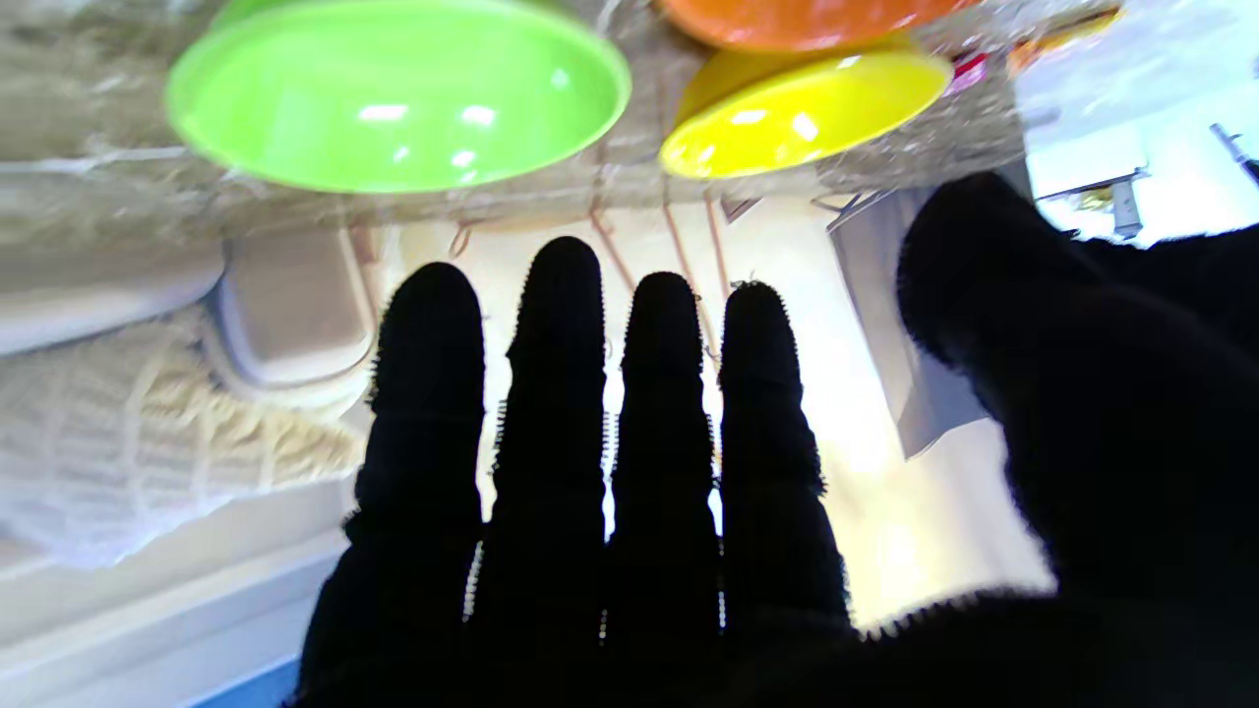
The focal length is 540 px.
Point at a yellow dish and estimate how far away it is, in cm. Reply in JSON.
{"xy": [819, 101], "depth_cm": 30.6}
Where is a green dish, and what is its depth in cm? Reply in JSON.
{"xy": [378, 96], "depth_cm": 20.4}
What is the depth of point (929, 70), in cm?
23.9
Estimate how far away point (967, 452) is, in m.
0.89
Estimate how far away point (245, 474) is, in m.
0.40
